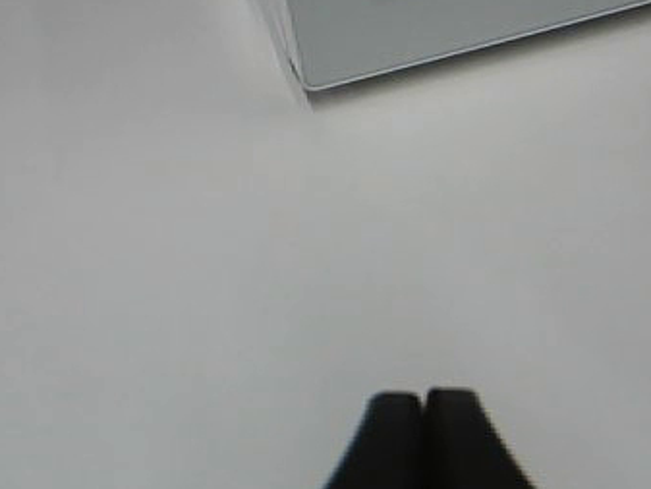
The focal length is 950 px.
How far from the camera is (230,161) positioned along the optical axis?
1.730 feet

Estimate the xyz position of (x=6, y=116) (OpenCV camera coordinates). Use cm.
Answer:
(-18.5, -7.5, 58.1)

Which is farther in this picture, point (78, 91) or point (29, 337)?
point (78, 91)

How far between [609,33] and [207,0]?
0.857 feet

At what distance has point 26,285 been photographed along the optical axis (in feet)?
1.61

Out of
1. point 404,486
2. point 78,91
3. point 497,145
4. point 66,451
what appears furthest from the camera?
point 78,91

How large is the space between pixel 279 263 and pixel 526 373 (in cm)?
13.5

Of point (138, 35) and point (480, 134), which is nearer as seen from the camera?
point (480, 134)

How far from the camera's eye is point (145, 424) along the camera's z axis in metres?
0.42

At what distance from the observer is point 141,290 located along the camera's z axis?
0.48 meters

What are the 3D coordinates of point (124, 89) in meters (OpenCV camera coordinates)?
(-0.119, -0.093, 0.583)

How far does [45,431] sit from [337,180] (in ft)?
0.61

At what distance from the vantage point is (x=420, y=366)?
1.382 feet

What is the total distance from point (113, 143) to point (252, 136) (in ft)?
0.26

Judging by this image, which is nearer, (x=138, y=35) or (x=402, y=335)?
(x=402, y=335)

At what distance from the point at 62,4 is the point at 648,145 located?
15.60 inches

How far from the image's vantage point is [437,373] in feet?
1.37

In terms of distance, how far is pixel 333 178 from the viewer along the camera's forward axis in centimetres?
50.6

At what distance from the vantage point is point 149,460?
41.3cm

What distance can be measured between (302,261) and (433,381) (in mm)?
104

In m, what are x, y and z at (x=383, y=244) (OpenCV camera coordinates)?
(0.029, 0.000, 0.470)

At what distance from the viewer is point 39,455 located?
0.42 metres

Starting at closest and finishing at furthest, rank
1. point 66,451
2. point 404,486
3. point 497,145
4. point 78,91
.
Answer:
1. point 404,486
2. point 66,451
3. point 497,145
4. point 78,91
